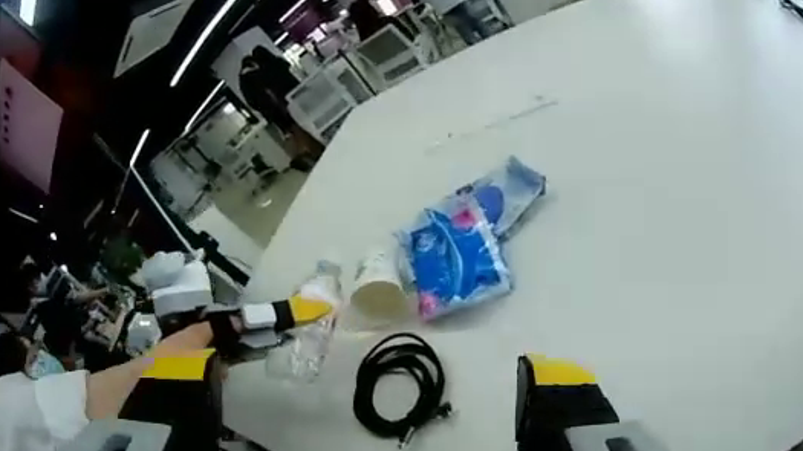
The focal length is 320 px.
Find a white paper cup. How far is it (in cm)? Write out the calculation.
Location: (375, 294)
Edges: (351, 287), (400, 279)
Span in the image = √((400 − 351)² + (287 − 279)²) = 50 px
Physical span ≈ 5.6 cm
Depth = focal length × physical span / span in the image = 320 × 5.6 / 50 = 35.8 cm
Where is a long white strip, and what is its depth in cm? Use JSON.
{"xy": [199, 43], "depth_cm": 401.6}
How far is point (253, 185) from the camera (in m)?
4.870
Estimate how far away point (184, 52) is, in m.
4.097
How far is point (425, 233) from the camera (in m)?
0.417
